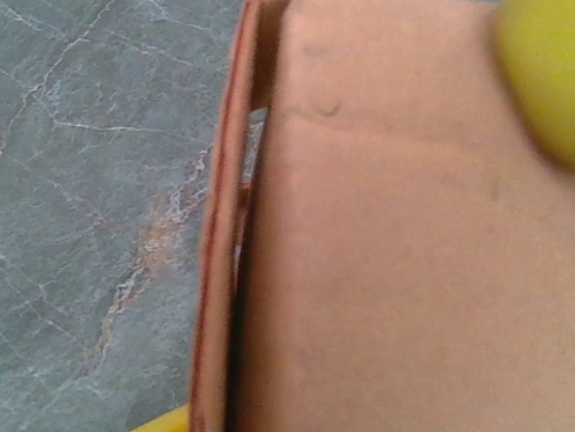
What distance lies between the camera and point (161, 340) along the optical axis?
0.410 ft

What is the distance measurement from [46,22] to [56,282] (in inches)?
3.20

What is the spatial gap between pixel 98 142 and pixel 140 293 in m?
0.04

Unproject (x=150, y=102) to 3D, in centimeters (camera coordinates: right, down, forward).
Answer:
(-3.9, -3.3, 15.0)

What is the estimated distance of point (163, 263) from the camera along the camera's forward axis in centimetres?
13.3

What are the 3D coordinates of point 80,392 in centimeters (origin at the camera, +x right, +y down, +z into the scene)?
(-4.7, 4.0, 11.6)

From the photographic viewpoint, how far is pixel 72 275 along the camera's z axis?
12.6 cm

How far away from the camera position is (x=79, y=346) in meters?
0.12

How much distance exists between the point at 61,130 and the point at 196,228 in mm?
46

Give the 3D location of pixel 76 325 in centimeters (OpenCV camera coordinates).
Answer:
(-5.0, 2.6, 12.1)

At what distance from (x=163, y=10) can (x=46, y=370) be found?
0.11m

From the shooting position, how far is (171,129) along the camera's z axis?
14.8cm

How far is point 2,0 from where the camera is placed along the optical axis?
0.15 metres

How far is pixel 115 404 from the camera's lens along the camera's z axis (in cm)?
11.7

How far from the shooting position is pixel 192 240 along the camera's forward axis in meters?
0.14

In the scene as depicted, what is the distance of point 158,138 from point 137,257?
0.116 ft

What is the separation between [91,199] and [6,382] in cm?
4.9

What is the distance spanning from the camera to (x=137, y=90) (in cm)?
15.1
